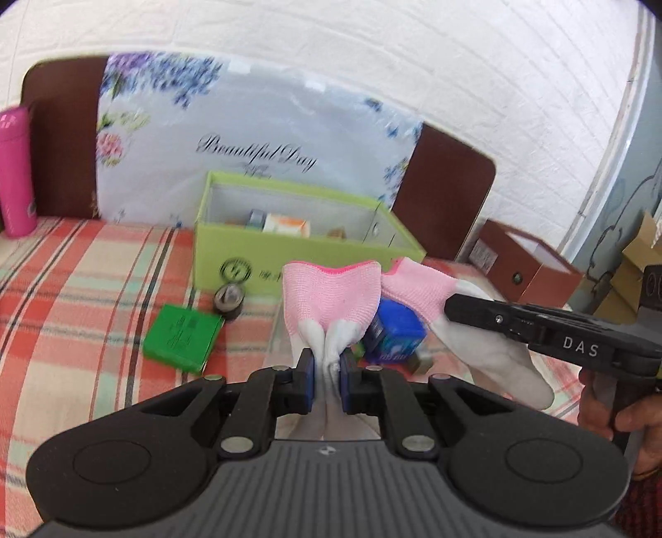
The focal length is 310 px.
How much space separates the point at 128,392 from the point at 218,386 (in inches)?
7.54

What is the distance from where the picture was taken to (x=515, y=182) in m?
0.589

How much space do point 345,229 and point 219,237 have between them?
260mm

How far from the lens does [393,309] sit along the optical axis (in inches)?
13.02

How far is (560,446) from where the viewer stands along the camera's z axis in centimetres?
4.6

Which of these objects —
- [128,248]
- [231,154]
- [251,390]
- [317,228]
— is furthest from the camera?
[317,228]

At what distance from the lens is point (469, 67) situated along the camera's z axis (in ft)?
1.317

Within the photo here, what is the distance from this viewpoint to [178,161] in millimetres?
374

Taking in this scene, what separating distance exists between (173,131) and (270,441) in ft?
1.369

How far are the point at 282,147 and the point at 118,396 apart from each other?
0.371m

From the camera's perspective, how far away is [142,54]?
268mm

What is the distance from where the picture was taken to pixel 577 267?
868 millimetres

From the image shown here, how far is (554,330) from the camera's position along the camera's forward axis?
0.123 m

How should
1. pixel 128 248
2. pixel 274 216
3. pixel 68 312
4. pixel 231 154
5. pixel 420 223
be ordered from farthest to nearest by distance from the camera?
pixel 420 223, pixel 274 216, pixel 231 154, pixel 128 248, pixel 68 312

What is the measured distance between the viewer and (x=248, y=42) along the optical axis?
316 mm

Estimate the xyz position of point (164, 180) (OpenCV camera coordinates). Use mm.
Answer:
(-235, -144, 384)

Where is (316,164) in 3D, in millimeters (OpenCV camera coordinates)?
(-16, -172, 438)

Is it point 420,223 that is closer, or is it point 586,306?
point 420,223

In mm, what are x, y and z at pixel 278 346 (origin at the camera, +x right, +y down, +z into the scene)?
(-50, 69, 313)

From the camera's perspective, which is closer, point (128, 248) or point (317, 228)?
point (128, 248)

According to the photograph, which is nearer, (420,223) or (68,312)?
(68,312)

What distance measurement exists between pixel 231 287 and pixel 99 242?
0.215m

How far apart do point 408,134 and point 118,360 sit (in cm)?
49.4
